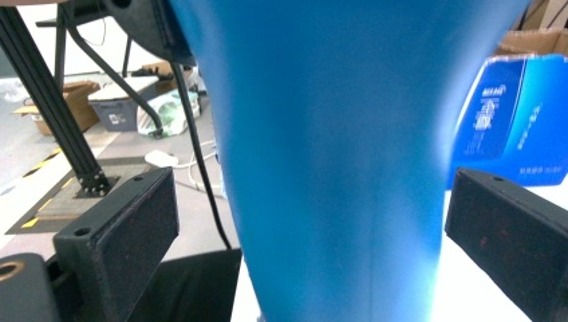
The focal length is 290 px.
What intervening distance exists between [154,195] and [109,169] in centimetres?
197.1

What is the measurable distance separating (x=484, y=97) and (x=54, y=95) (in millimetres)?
1594

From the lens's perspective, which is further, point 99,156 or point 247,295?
point 99,156

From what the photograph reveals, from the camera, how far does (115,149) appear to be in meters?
1.98

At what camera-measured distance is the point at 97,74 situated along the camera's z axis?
3.22 metres

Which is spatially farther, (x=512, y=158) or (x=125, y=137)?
(x=125, y=137)

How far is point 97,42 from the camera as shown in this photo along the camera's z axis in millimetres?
2865

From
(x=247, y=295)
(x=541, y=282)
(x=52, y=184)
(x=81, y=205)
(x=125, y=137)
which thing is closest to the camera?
(x=541, y=282)

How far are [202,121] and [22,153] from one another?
129.6 cm

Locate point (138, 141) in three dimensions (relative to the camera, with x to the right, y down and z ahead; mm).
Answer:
(-1027, -134, 2057)

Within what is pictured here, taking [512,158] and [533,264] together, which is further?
[512,158]

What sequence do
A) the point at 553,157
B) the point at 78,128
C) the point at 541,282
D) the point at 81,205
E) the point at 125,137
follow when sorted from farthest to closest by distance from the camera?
the point at 125,137 → the point at 81,205 → the point at 78,128 → the point at 553,157 → the point at 541,282

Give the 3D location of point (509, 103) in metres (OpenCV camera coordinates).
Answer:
(0.233, -0.058, 0.298)

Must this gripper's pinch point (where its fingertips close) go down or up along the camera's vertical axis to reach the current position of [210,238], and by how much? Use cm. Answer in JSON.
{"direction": "down", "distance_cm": 32.0}

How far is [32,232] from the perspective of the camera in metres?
1.37

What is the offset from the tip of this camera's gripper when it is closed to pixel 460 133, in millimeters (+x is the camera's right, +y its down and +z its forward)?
(186, -36, 207)

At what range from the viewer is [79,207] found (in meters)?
1.50

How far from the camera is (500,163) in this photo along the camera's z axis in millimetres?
339

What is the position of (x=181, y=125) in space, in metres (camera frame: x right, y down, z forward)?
(-0.758, -0.260, 2.163)

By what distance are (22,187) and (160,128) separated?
852 millimetres

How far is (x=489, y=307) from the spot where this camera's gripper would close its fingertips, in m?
0.24

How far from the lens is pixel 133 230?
66 mm

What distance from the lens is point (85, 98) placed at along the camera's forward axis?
2318 millimetres

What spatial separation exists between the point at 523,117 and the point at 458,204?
11.80 inches

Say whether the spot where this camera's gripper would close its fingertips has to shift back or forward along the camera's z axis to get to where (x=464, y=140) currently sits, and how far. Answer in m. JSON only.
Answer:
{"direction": "forward", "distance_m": 0.211}

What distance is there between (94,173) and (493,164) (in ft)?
5.57

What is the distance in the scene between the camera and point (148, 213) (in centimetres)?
7.3
